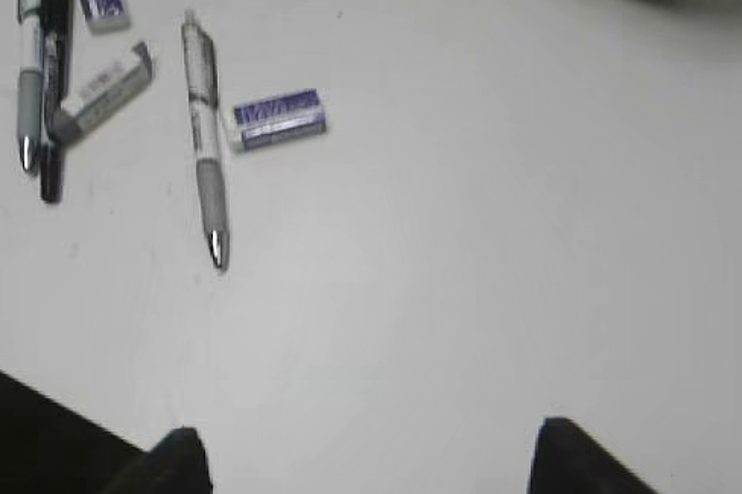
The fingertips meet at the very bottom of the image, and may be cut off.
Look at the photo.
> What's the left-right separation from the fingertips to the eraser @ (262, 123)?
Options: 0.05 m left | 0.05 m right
0.05 m left
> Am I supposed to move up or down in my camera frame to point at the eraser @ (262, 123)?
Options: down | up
up
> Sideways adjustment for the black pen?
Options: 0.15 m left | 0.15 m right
0.15 m left
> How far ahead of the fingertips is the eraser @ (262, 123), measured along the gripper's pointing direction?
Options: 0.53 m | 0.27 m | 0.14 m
0.27 m
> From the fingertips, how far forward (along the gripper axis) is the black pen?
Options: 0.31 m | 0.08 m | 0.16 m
0.31 m
